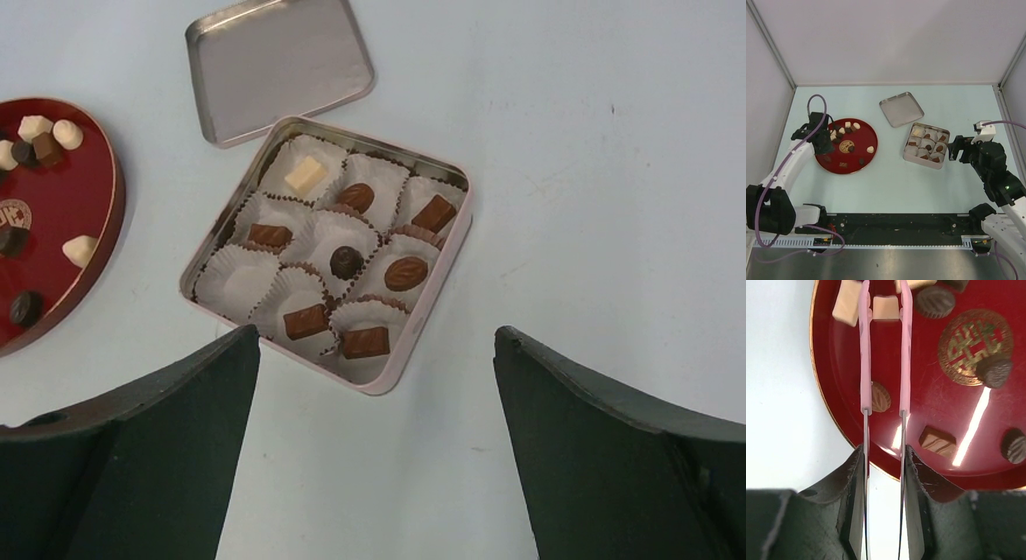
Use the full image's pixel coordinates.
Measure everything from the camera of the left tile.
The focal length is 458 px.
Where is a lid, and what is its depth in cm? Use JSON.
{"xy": [280, 64], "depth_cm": 48.2}
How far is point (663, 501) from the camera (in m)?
0.06
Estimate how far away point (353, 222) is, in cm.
37.2
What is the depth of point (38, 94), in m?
0.54
